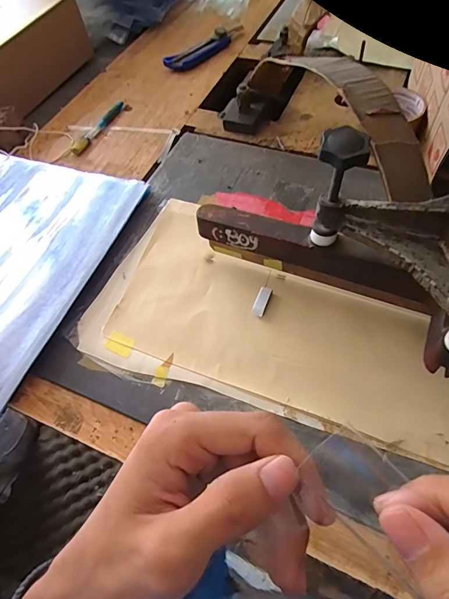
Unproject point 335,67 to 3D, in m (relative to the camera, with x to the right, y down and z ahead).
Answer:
(0.118, -0.245, 0.407)

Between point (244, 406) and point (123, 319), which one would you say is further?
point (123, 319)

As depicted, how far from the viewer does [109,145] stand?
595mm

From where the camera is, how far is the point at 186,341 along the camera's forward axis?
0.381 metres

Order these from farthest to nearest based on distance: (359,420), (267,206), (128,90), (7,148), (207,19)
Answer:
(207,19) > (128,90) > (7,148) > (267,206) > (359,420)

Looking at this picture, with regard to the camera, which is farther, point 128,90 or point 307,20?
point 128,90

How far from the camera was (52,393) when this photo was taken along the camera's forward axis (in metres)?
0.370

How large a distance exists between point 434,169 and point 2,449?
1.119 meters

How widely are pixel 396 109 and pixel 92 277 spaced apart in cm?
35.3

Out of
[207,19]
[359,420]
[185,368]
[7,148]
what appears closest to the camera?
[359,420]

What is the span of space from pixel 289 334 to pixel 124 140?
41.4 cm

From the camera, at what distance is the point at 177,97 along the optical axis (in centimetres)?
64.2

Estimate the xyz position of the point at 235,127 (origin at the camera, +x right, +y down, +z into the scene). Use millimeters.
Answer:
(17, -258, 576)

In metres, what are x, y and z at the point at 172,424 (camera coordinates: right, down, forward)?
(-0.022, 0.052, 0.159)

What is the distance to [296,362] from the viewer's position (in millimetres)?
361

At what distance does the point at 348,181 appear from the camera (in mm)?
491

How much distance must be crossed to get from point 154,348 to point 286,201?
0.249 m

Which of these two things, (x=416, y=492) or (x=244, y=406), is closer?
(x=416, y=492)

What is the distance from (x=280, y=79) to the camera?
55.7 cm

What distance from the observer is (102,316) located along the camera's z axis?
1.335 feet

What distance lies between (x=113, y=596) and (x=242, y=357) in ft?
0.770

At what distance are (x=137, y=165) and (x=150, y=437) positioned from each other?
475 millimetres

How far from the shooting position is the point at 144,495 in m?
0.152
